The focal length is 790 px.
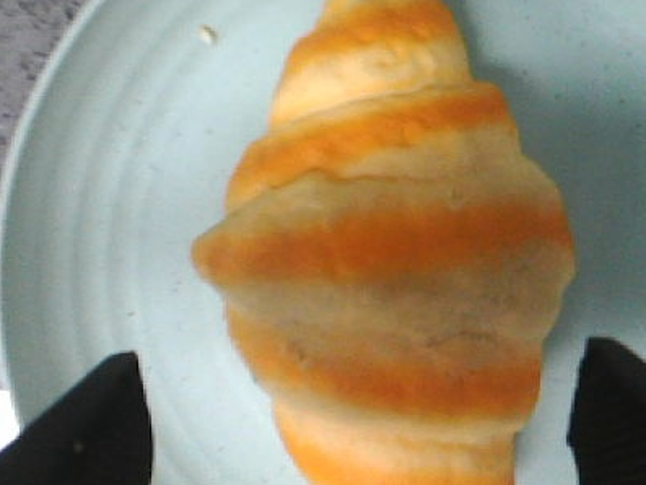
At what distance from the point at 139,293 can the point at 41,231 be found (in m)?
0.029

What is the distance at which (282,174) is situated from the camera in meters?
0.169

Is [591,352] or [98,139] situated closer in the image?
[591,352]

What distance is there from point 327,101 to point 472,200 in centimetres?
3.8

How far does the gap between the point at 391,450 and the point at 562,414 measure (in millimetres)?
60

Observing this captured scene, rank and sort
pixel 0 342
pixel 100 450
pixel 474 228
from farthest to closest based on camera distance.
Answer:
pixel 0 342 → pixel 474 228 → pixel 100 450

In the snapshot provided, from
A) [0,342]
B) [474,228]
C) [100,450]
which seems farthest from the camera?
[0,342]

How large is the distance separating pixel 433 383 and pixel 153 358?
7.9cm

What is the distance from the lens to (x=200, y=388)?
0.689 ft

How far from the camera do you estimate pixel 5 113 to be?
0.212 metres

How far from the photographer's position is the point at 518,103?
0.202 metres

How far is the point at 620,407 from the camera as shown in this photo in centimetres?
9.6

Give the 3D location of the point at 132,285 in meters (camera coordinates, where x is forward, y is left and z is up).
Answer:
(0.207, 0.048, -0.011)

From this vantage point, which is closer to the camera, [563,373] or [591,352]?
[591,352]

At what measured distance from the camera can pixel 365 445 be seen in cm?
17.2

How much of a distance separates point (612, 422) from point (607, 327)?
112 mm

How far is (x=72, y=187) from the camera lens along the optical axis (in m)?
0.198

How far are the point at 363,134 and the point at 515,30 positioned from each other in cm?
6.2

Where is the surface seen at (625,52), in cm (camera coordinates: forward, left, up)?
(19.8, -7.7, 4.8)

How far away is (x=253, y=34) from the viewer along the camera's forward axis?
0.662 feet

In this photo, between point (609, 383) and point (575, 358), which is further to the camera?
point (575, 358)

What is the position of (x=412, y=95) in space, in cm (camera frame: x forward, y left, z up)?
(16.9, -1.9, 3.2)

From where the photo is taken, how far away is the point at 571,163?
202 millimetres
